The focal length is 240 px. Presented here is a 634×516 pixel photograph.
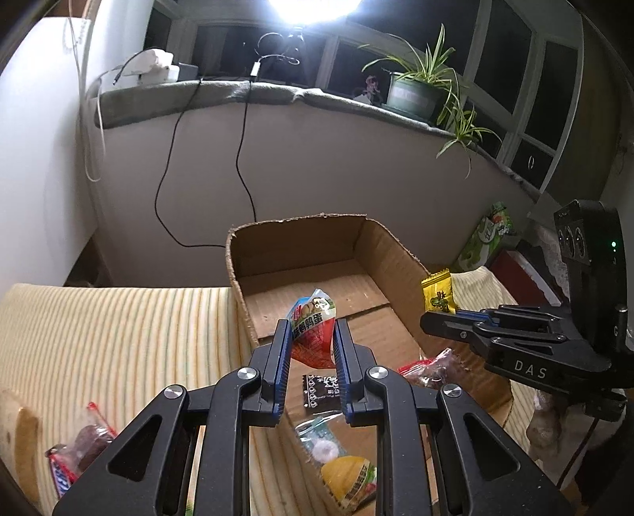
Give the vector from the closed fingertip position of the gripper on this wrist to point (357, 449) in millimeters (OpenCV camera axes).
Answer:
(33, 101, 8)

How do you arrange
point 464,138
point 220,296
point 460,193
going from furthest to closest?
point 460,193 → point 464,138 → point 220,296

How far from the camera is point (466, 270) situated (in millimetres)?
781

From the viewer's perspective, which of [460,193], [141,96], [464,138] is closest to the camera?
[141,96]

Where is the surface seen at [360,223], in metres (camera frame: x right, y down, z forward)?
(0.056, -0.048, 0.281)

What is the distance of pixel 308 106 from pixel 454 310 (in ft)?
1.39

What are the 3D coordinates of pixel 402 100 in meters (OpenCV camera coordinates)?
(0.222, -0.403, 0.474)

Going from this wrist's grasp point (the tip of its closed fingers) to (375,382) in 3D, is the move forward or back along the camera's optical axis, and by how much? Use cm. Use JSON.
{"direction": "back", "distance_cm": 5.8}

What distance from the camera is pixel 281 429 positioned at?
14.9 cm

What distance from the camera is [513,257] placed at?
2.084 feet

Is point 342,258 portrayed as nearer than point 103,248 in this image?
Yes

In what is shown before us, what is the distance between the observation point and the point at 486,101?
3.390 feet

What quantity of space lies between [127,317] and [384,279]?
277 millimetres

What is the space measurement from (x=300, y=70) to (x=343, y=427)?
2.076ft

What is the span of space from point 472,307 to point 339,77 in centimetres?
115.5

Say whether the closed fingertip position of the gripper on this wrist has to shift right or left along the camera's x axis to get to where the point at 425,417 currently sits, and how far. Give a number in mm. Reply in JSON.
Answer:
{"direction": "right", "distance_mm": 37}

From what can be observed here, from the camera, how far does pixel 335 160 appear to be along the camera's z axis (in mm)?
484

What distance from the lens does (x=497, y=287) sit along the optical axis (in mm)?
336

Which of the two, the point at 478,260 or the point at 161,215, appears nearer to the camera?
the point at 161,215

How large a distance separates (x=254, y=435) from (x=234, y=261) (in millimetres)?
153

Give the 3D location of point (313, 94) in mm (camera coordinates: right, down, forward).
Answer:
(1, -319, 380)

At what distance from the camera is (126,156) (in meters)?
0.34

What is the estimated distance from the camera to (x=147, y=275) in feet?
1.78

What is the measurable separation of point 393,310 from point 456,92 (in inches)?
21.41

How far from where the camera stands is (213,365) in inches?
6.89

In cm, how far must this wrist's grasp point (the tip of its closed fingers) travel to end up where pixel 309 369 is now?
7.8
